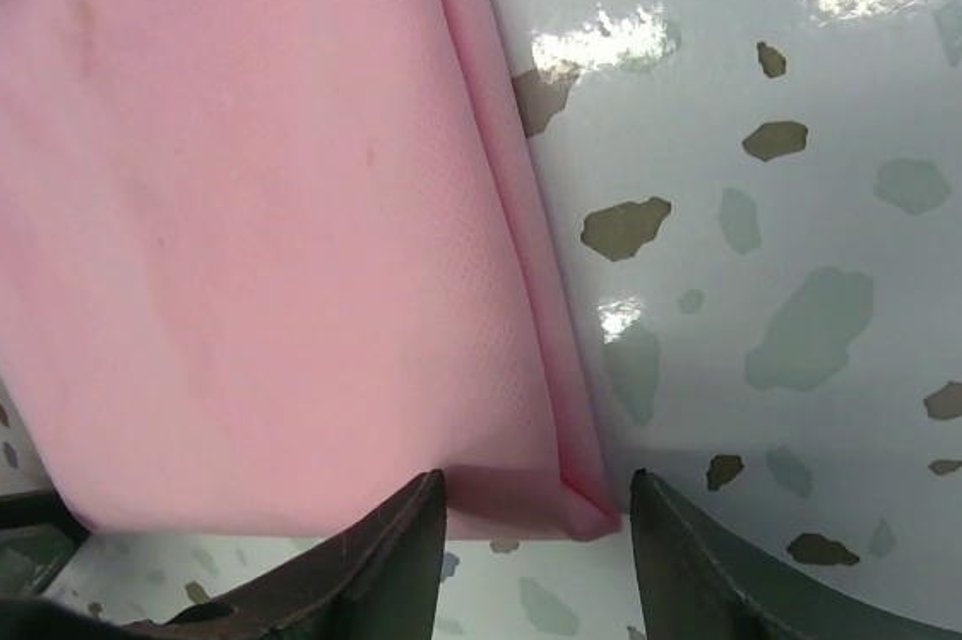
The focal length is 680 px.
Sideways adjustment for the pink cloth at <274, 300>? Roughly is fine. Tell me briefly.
6 centimetres to the left to line up with the pink cloth at <274, 300>.

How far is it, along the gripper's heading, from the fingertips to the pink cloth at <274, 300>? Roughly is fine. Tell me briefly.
Approx. 4 centimetres.

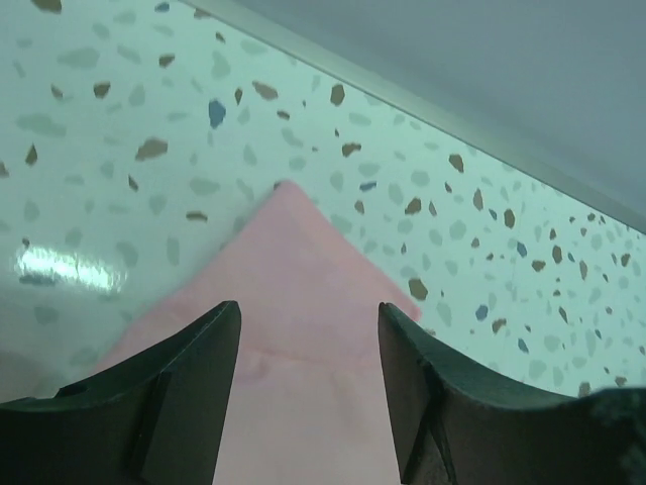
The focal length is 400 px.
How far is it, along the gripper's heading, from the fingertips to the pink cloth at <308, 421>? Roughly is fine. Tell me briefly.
Approx. 1 centimetre.

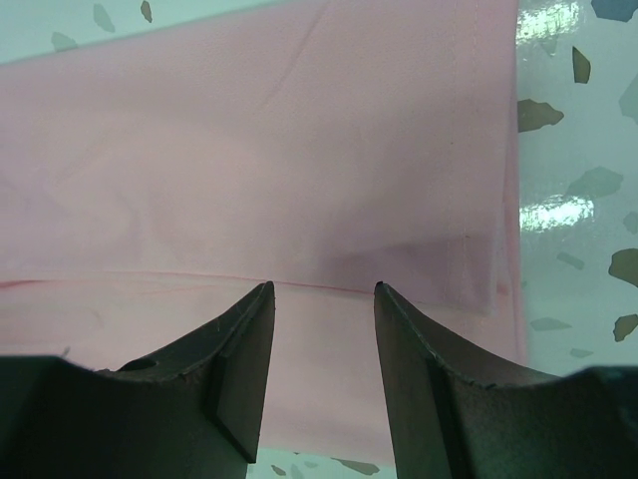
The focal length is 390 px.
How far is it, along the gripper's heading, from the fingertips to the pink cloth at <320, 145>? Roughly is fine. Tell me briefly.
Approx. 6 centimetres.

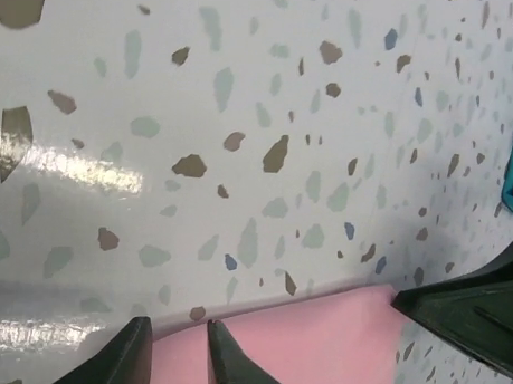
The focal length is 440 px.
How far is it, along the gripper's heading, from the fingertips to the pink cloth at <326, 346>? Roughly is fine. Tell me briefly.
Approx. 6 centimetres.

